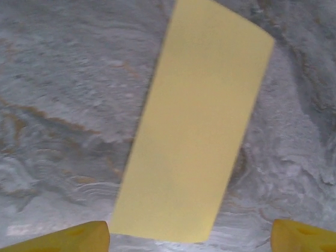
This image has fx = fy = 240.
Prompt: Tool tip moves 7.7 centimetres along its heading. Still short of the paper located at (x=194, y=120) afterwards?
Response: yes

